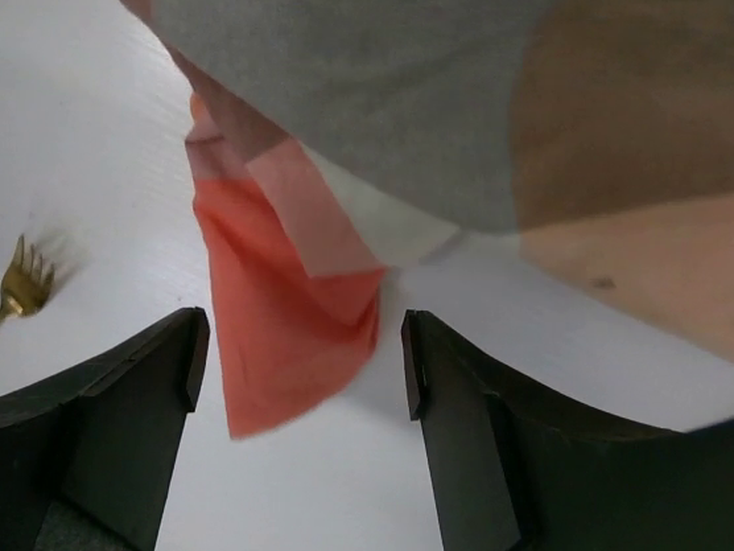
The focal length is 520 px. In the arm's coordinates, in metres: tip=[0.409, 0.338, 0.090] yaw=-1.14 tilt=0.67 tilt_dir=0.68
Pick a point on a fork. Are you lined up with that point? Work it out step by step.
Fork: at (28, 278)
Spot straight below the gripper: (331, 280)
Error right in the image: about -0.148 m
Error up in the image: about -0.012 m
Image right, in the arm's axes = (cos(yaw), sin(yaw)) = (cos(-1.14), sin(-1.14)) = (0.418, -0.909)
Image up, in the arm's axes = (-sin(yaw), cos(yaw)) = (0.909, 0.418)
Move = error right * image right + error up * image up = -0.148 * (0.418, -0.909) + (-0.012) * (0.909, 0.418) = (-0.073, 0.130) m
New position = tip + move = (0.409, 0.338) + (-0.073, 0.130) = (0.336, 0.468) m
Length of the move = sqrt((-0.073)^2 + 0.130^2) = 0.149 m
Lined up (within 0.02 m)? 0.149 >= 0.02, so no
